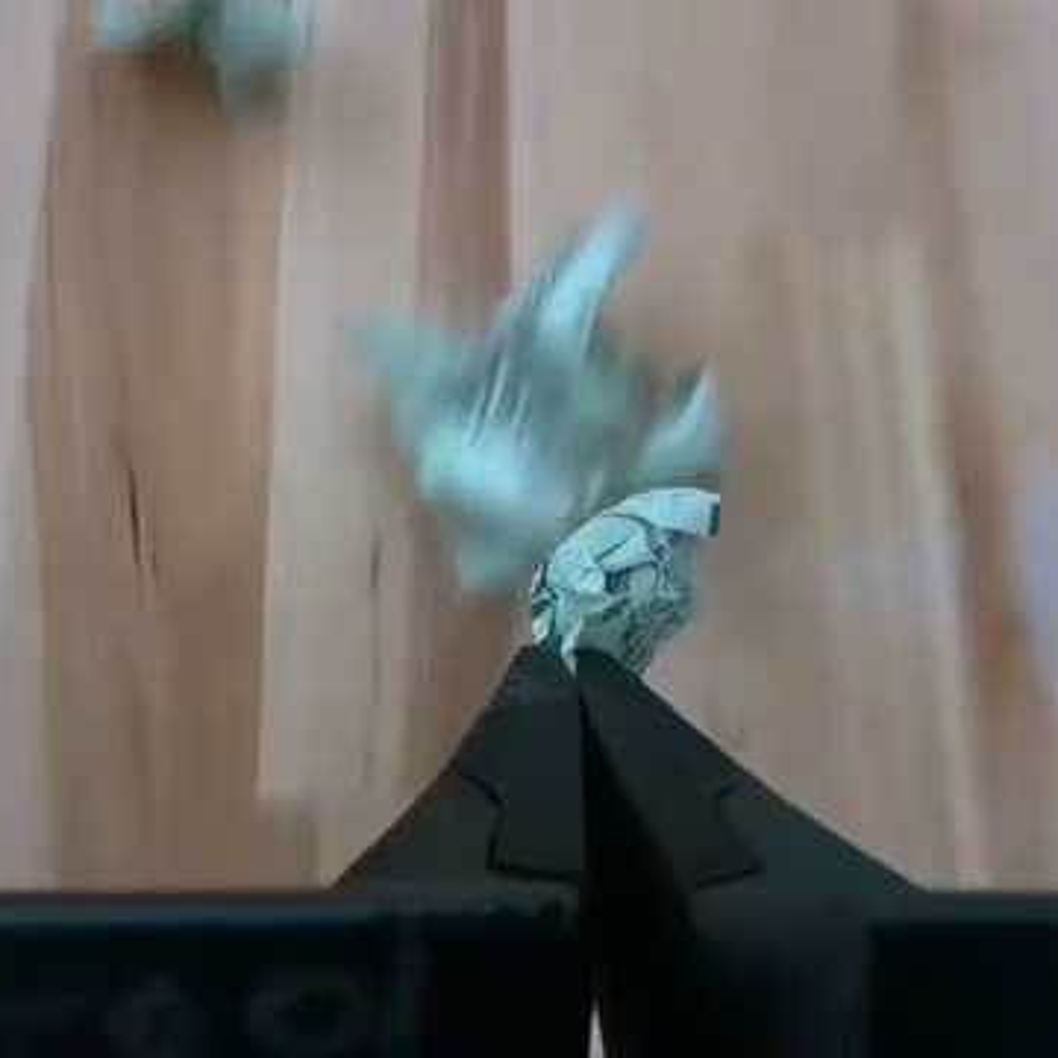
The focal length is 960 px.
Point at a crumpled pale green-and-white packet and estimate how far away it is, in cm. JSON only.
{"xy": [618, 574], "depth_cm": 12.5}
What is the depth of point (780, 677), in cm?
17.3
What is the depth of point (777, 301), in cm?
19.0
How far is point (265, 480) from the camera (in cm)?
16.8
